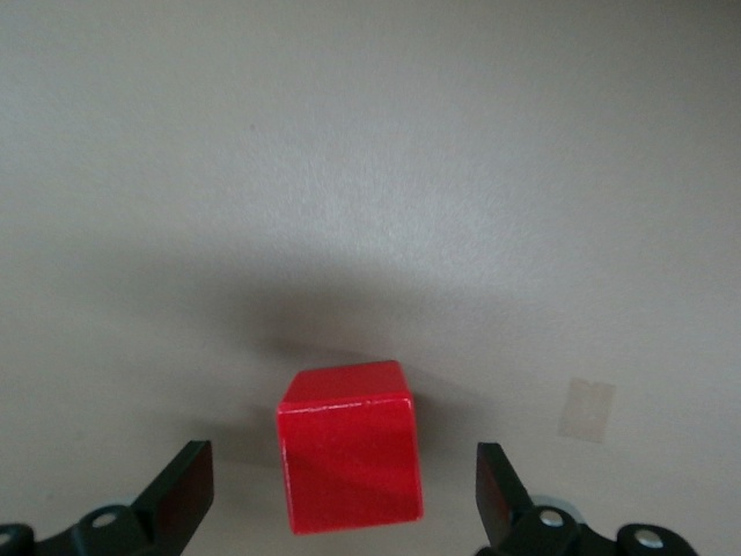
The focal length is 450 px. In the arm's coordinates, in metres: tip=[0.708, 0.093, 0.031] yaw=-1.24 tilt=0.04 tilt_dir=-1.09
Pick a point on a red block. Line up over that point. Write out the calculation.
Red block: pixel (347, 446)
Spot straight below the gripper: (345, 452)
Error right in the image ≈ 0.001 m
Error up in the image ≈ 0.003 m
Image right, in the arm's axes = (cos(yaw), sin(yaw)) = (cos(-1.24), sin(-1.24)) = (0.325, -0.946)
Image up, in the arm's axes = (-sin(yaw), cos(yaw)) = (0.946, 0.325)
Move = error right * image right + error up * image up = 0.001 * (0.325, -0.946) + 0.003 * (0.946, 0.325) = (0.003, 0.000) m
Goal = tip + move = (0.708, 0.093) + (0.003, 0.000) = (0.711, 0.093) m
Distance to move = sqrt(0.003^2 + 0.000^2) = 0.003 m
Lined up before the move (within 0.02 m)? 0.003 < 0.02, so yes
